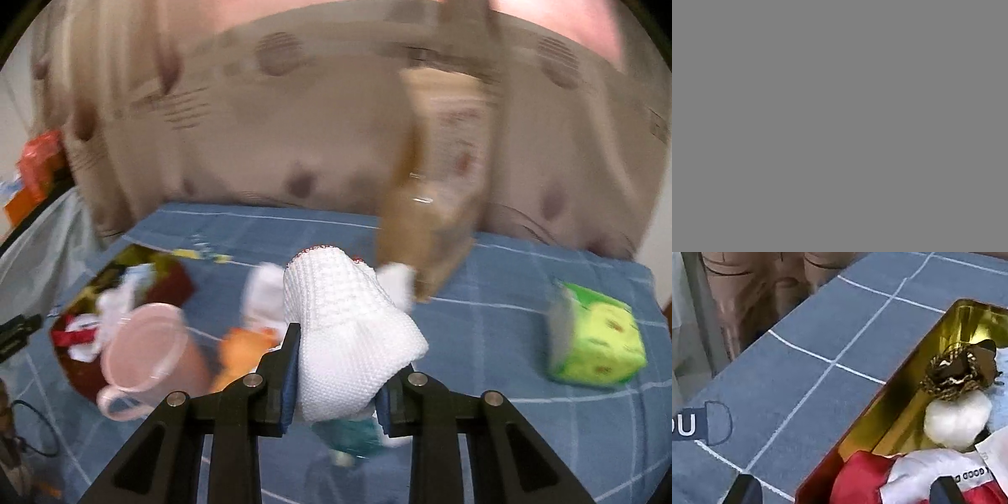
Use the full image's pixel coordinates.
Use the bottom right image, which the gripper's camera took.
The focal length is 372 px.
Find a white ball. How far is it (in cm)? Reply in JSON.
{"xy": [957, 420], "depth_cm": 23.1}
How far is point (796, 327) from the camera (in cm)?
36.0
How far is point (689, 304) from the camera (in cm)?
65.3
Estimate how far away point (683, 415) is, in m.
0.277
